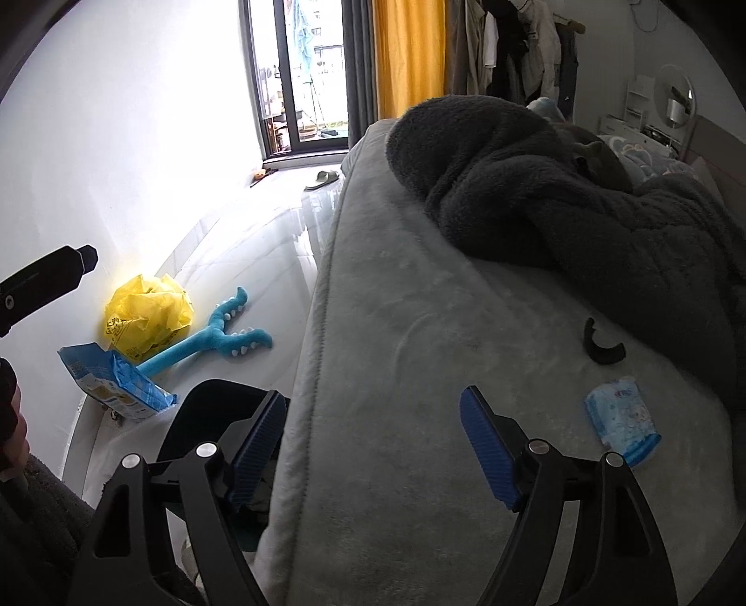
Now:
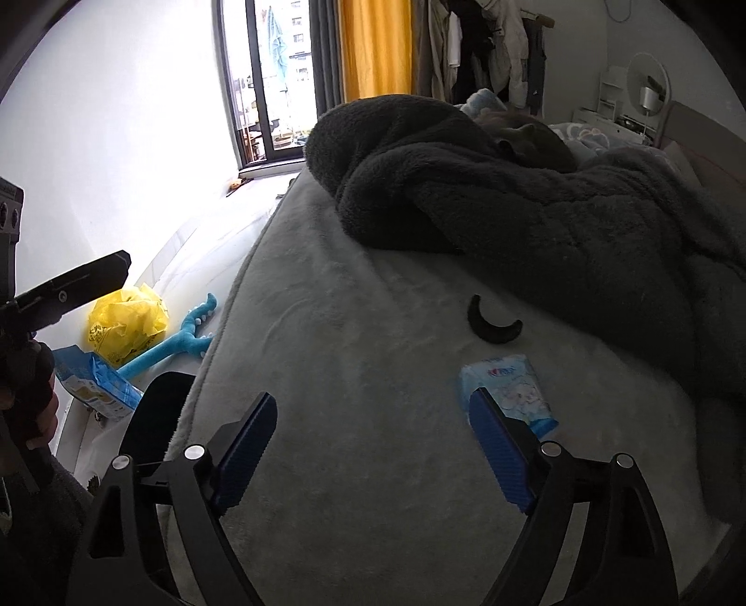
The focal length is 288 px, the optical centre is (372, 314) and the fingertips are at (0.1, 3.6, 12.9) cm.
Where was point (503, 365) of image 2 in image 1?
[621, 387]
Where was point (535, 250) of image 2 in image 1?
[633, 277]
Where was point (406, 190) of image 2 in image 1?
[526, 204]
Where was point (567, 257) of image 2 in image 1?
[656, 286]
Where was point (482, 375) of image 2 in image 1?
[612, 397]
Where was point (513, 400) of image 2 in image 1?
[634, 419]
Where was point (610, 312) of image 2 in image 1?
[682, 336]
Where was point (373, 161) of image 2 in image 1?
[492, 167]
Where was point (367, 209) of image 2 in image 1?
[483, 217]
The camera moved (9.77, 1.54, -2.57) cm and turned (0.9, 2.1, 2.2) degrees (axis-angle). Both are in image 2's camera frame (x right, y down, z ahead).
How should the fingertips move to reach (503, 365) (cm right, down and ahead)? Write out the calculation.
Match in image 1: (621, 387)
Lens distortion: too large to triangulate
Depth by eye ≈ 18.5 cm
Right of the camera ≈ 9.2 cm
Down from the camera ≈ 3.6 cm
From the fingertips = (right, down, depth) - fingertips = (9.2, 3.6, 18.5) - (0.1, 3.6, 12.9) = (9.1, 0.0, 5.6) cm
Is that point where the fingertips would close? no
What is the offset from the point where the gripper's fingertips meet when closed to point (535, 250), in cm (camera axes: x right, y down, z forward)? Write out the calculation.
Match in image 1: (633, 277)
Lens distortion: too large to triangulate
Depth by eye ≈ 22.6 cm
Right of the camera ≈ 14.7 cm
Down from the camera ≈ -5.8 cm
From the fingertips = (right, down, depth) - fingertips = (14.7, -5.8, 22.6) - (0.1, 3.6, 12.9) = (14.6, -9.4, 9.7) cm
Is that point where the fingertips would close? no
